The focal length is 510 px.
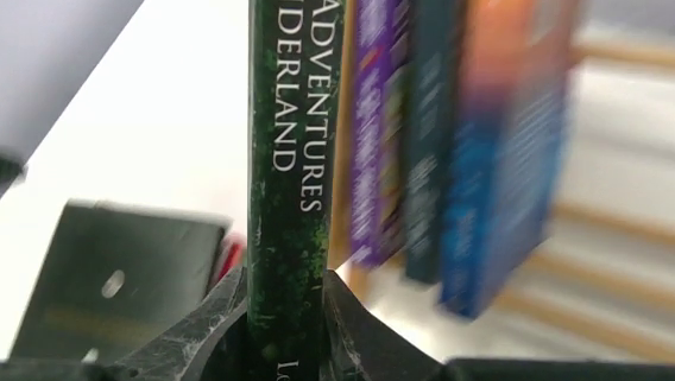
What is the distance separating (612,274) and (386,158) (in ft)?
0.741

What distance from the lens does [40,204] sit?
2.070 feet

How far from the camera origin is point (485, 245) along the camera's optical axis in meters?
0.296

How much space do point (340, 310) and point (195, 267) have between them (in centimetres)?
28.9

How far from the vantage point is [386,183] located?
0.328 m

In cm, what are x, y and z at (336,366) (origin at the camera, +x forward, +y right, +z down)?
(7.7, 0.0, 2.7)

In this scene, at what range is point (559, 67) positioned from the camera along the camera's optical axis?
0.332 m

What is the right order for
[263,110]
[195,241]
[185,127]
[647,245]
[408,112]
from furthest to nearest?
[185,127], [647,245], [195,241], [408,112], [263,110]

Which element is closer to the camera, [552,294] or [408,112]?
[408,112]

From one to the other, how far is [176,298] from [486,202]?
0.745 feet

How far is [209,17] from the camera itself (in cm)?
69.3

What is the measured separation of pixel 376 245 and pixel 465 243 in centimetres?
6.9

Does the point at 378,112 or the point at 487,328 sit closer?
the point at 378,112

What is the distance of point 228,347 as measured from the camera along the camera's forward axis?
8.8 cm

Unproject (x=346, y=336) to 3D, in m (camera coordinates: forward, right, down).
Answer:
(0.091, 0.001, 0.026)

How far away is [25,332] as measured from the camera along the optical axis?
379 mm

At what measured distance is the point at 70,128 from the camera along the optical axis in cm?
67.7

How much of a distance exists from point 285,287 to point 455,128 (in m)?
0.224

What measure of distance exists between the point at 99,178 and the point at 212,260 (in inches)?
12.82

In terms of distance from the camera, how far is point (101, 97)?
0.686m

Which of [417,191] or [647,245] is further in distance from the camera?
[647,245]

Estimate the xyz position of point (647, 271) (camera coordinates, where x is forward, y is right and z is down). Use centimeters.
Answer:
(41.3, 23.8, 6.3)

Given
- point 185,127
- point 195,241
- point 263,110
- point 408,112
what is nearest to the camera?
point 263,110
